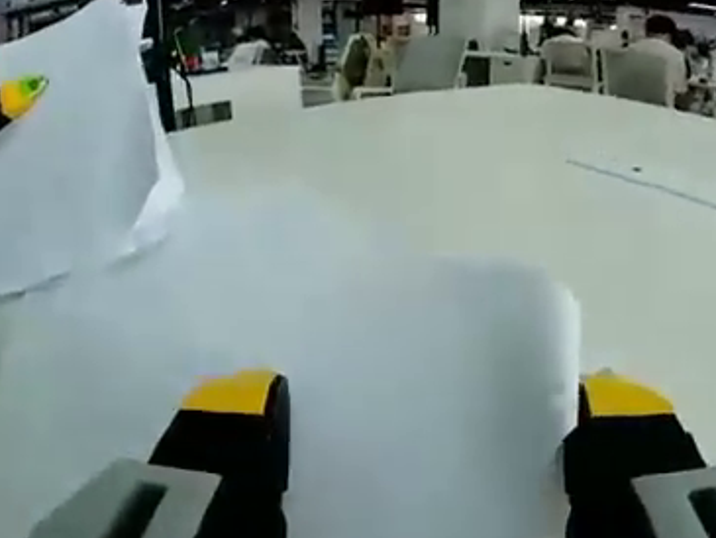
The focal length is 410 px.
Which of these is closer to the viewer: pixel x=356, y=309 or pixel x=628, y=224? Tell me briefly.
I'd say pixel x=356, y=309.
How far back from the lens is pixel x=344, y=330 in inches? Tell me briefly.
The depth is 6.3 inches.
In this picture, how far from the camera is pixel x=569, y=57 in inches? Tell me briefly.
Its depth is about 107.1 inches.
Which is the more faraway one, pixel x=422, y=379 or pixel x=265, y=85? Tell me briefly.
Looks like pixel x=265, y=85.
